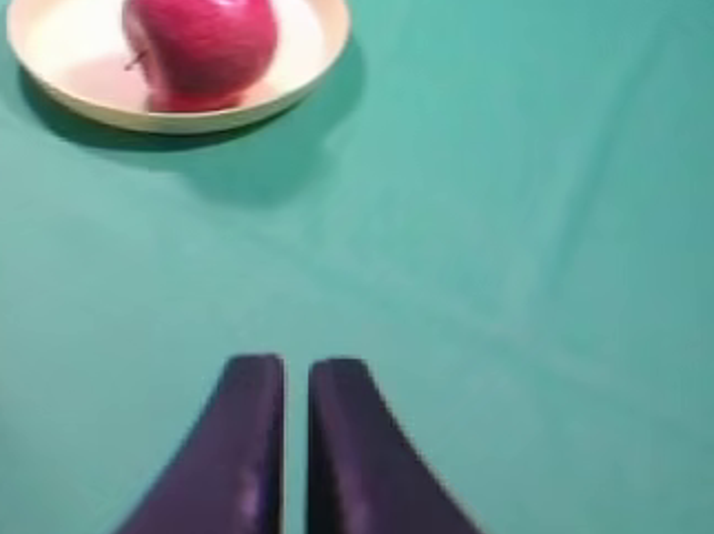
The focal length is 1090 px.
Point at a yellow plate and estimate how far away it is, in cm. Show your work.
Pixel: (65, 12)
Edge pixels: (7, 32), (349, 32)
Apparent size = 349 - 7 = 342 px
Actual size ≈ 18.5 cm
Distance = focal length * actual size / apparent size = 1090 * 18.5 / 342 = 59.0 cm
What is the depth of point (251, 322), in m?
0.462
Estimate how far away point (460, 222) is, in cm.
51.6
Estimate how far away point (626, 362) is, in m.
0.458
